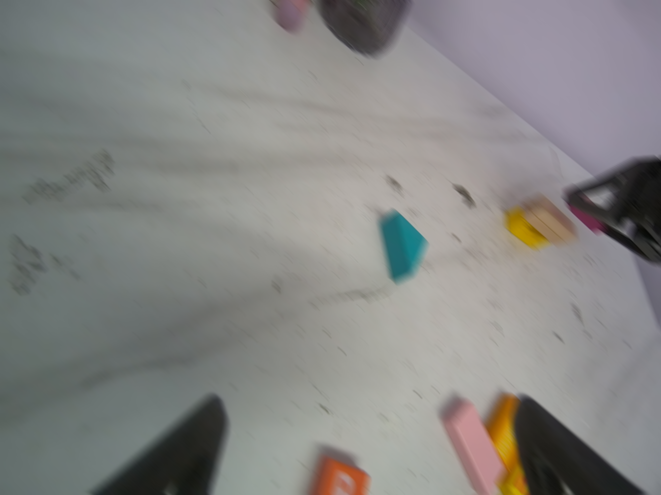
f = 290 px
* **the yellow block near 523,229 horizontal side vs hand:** right
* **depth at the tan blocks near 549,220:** 38.1 centimetres
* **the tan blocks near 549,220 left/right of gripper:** right
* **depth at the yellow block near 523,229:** 40.8 centimetres
